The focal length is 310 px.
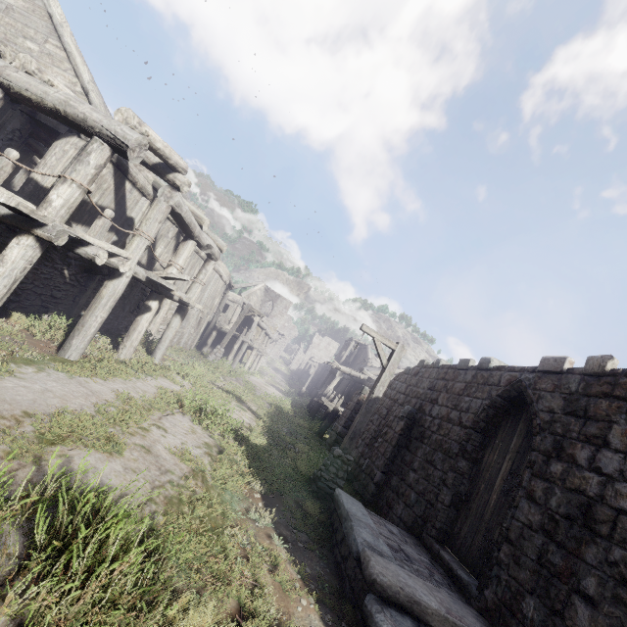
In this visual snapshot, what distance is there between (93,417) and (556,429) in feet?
26.8

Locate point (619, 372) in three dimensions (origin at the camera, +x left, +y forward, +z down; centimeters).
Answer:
(-522, 534, 101)

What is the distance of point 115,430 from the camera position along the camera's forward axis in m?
5.21

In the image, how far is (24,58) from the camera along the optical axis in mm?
6254

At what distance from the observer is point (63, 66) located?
862 centimetres

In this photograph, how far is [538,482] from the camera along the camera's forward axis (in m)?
5.59

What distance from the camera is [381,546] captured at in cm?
555

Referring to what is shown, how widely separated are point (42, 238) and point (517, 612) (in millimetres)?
9641

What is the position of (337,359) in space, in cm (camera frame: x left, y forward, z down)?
(-364, 4756, 691)

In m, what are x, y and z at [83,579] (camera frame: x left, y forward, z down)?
(1.82, 2.49, 2.11)

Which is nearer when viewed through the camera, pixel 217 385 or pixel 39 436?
pixel 39 436

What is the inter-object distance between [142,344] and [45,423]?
30.9 feet

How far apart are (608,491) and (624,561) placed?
883 mm

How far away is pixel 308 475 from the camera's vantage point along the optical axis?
29.8ft

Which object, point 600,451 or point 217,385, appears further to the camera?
point 217,385

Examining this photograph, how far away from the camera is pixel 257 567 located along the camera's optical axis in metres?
4.35

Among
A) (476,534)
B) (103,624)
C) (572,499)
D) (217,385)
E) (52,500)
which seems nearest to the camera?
(103,624)

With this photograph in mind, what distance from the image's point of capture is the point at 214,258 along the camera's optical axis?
12.4 metres

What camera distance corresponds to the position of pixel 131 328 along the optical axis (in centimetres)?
959

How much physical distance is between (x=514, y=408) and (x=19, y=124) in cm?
1427

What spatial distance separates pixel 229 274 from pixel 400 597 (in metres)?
20.4

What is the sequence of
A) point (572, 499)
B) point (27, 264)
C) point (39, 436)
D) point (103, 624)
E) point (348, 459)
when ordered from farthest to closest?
point (348, 459)
point (27, 264)
point (572, 499)
point (39, 436)
point (103, 624)
